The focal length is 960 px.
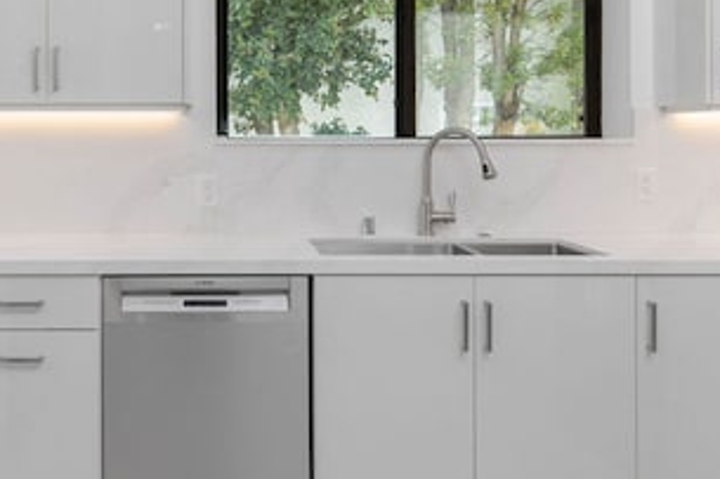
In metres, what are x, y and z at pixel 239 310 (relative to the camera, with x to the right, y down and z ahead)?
(-0.35, 0.20, 2.76)

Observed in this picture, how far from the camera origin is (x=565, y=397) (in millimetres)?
2909

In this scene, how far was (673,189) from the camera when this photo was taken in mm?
3567

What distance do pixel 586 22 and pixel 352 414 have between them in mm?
1727

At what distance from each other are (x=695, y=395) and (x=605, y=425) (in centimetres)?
26

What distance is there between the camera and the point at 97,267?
270 cm

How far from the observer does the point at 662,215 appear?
3.57 m

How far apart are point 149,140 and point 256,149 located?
1.23 feet

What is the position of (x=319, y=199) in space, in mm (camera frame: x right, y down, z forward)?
(-144, -142, 3393)

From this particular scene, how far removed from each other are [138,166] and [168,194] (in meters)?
0.15

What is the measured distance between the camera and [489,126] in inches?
141

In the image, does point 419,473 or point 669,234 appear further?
point 669,234

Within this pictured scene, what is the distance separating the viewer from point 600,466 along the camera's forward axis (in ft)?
9.65

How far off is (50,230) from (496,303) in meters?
1.52

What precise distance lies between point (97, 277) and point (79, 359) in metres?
0.24

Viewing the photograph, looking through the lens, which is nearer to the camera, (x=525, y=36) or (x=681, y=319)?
(x=681, y=319)

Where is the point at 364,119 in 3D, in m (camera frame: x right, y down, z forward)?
(0.01, -0.44, 3.54)

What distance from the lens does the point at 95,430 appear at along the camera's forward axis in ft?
8.98

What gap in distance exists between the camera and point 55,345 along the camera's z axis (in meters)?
2.70

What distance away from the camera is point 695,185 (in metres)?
3.58

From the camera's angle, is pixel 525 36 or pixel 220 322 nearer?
pixel 220 322
